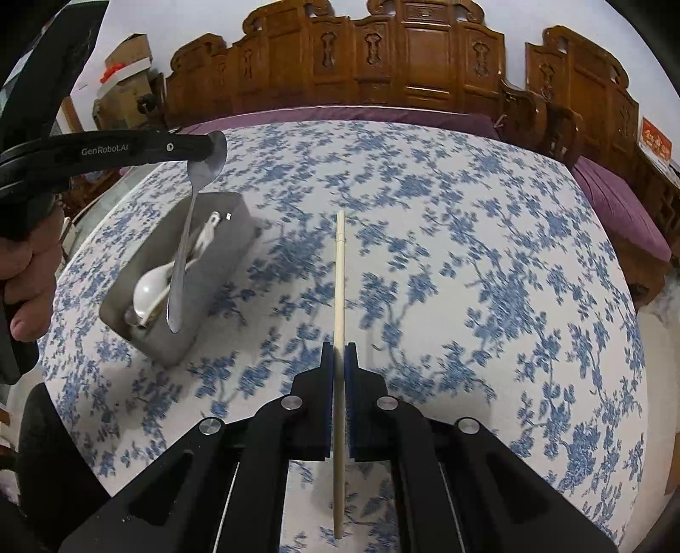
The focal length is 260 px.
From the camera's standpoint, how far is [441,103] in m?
0.87

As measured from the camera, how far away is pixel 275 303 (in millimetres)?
251

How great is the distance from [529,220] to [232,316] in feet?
1.30

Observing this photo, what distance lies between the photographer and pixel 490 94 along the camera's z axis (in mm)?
752

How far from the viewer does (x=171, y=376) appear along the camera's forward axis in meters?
0.21

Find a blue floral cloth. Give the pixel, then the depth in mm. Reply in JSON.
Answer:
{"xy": [468, 255], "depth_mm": 260}

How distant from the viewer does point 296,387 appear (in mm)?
89

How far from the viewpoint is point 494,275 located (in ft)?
0.79

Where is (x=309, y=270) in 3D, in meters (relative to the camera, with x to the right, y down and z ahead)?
(-0.030, -0.017, 0.271)

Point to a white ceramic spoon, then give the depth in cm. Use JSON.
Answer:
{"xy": [149, 292], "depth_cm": 24.7}

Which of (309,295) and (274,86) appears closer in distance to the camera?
(309,295)

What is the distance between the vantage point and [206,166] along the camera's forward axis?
15.9cm

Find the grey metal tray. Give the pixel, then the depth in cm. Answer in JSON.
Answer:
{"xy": [238, 221], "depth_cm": 27.2}

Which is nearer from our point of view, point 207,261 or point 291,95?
point 207,261

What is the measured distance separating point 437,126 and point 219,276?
90.3 cm

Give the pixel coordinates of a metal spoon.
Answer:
[177,287]

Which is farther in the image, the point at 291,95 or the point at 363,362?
the point at 291,95

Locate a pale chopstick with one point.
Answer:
[340, 272]

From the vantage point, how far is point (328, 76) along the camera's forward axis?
0.96m

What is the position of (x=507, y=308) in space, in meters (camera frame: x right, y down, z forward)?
(0.164, 0.021, 0.217)

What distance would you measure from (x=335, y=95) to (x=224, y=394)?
4.274ft

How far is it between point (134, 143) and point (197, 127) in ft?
5.46
